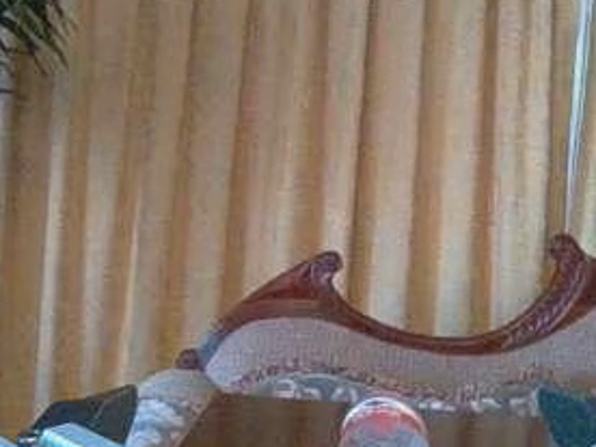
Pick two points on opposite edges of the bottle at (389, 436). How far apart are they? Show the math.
Actual size ≈ 5.8 cm
Opposite edges: (340, 436), (428, 436)
Size in the image = 428 - 340 = 88 px
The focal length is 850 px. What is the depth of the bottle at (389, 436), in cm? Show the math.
Depth = focal length · actual size / size in the image = 850 · 5.8 / 88 = 56.0 cm
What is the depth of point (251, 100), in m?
2.57
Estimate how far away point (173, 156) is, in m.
2.58
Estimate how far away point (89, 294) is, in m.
2.58
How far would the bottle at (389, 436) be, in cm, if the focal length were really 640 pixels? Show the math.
Depth = focal length · actual size / size in the image = 640 · 5.8 / 88 = 42.2 cm
